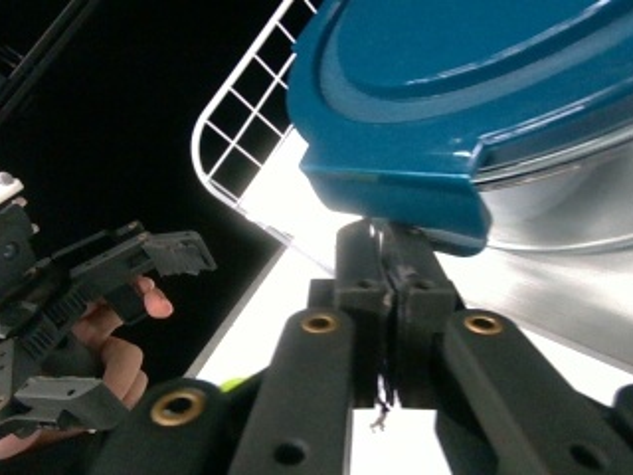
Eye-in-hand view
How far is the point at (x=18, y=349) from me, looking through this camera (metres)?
0.210 m
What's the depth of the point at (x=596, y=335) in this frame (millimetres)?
267 mm
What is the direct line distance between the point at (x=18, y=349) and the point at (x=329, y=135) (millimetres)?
195 mm
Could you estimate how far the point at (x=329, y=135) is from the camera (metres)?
0.107 m
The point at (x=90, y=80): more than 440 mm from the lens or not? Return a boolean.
True
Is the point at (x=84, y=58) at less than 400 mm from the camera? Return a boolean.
False
